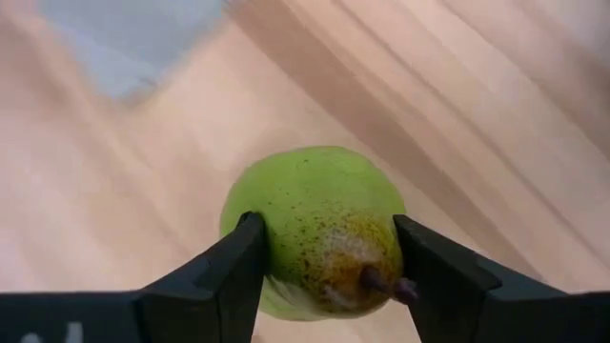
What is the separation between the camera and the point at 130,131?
187 millimetres

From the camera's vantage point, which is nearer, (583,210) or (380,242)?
(380,242)

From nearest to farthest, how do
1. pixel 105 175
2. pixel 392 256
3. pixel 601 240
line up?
1. pixel 392 256
2. pixel 601 240
3. pixel 105 175

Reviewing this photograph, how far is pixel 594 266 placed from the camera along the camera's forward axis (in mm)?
148

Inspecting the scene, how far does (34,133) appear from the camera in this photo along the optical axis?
0.197 m

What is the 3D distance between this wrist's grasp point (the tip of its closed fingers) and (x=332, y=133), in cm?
7.2

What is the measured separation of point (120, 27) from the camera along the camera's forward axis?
190mm

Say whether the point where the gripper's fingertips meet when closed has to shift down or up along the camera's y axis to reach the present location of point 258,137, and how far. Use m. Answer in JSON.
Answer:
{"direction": "up", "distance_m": 0.039}

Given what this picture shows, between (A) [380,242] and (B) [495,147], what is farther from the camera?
(B) [495,147]

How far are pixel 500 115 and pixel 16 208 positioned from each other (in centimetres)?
29.2

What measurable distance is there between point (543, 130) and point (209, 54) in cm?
18.4

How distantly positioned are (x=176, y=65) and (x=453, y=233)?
0.182 meters

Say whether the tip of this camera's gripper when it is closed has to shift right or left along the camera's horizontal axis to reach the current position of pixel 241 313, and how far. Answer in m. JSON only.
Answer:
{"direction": "left", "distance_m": 0.025}

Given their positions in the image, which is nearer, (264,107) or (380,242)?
(380,242)

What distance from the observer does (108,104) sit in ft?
0.622

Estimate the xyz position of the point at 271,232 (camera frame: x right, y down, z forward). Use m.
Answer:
(-0.010, 0.019, 0.099)

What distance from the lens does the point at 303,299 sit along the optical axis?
92 mm

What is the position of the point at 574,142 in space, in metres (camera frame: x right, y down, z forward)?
(0.134, -0.015, 0.152)

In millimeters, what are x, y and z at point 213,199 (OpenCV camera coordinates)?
(-51, 15, 177)

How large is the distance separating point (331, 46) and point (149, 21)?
0.113 m

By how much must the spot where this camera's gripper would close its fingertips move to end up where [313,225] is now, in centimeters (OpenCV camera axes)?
(-0.7, -0.3, -1.5)

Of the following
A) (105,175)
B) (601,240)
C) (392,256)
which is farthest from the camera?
(105,175)

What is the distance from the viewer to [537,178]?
15.3cm

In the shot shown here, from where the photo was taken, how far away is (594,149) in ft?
0.493

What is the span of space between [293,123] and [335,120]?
0.023 meters

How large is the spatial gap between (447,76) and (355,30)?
5.5 cm

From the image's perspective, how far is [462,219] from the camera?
15.8 centimetres
